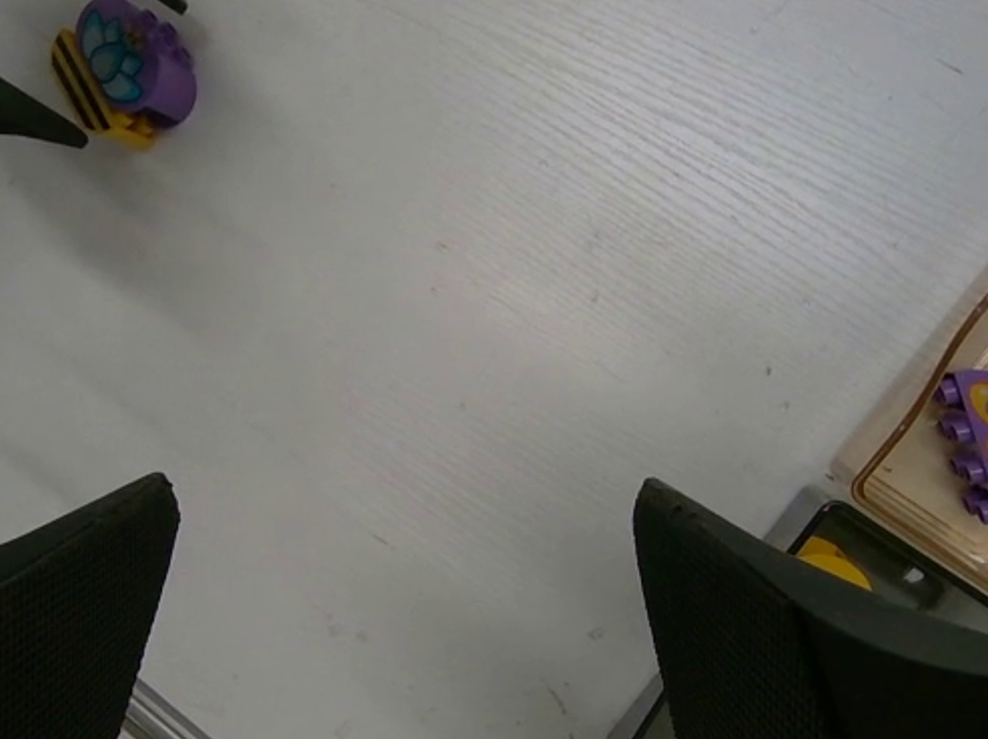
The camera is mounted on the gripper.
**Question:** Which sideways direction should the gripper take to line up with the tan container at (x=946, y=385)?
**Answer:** right

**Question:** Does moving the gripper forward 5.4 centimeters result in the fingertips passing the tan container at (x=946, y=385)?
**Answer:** Nope

